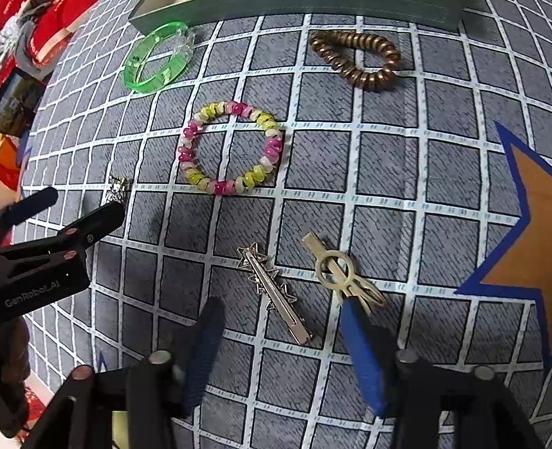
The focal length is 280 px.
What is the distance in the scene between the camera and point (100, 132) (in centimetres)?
21.8

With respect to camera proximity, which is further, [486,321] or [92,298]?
[92,298]

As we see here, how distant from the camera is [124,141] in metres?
0.205

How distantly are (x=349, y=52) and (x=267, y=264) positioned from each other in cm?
14.6

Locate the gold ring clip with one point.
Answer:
(341, 274)

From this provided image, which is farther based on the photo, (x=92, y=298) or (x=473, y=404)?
(x=92, y=298)

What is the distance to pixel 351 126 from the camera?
14.7 cm

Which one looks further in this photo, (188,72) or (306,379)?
(188,72)

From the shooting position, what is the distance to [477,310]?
0.115 meters

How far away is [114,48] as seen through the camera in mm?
243

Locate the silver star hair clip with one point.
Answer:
(274, 294)

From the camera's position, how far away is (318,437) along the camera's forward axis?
131 millimetres

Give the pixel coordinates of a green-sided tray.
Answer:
[289, 6]

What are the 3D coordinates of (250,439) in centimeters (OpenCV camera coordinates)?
(-1.8, 14.3, 14.3)

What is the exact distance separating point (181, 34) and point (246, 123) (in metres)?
0.117

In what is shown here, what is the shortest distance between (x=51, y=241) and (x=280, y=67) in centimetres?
17.9

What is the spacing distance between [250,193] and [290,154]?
1.28 inches

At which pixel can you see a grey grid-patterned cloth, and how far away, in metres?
(402, 179), 0.136 metres

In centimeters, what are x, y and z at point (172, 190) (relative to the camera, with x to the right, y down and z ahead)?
(-7.0, -2.3, 17.9)

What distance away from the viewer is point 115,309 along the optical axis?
0.615 ft

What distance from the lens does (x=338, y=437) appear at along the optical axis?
12.7 cm
